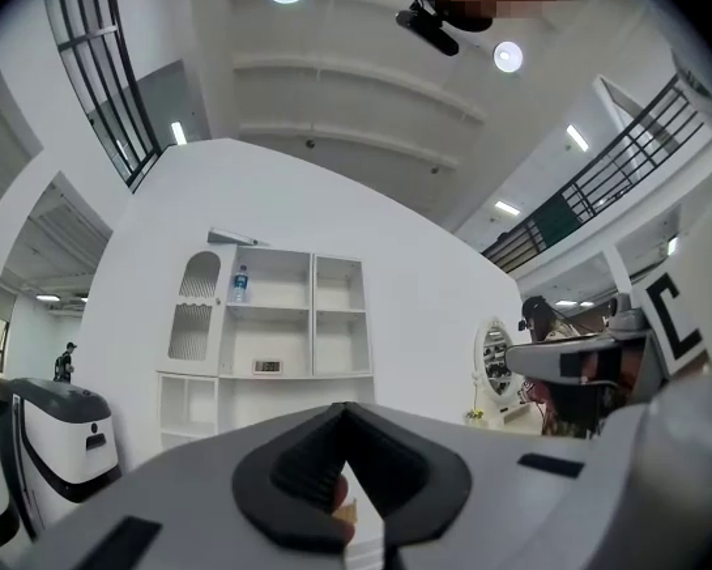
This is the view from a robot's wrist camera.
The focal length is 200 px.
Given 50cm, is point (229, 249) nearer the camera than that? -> No
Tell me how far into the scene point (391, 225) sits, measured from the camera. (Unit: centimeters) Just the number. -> 170.0
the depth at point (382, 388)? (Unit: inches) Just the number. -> 42.4
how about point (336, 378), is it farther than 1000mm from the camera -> No
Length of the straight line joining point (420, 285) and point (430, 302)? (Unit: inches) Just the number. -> 6.0
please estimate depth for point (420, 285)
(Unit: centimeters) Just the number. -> 149.2
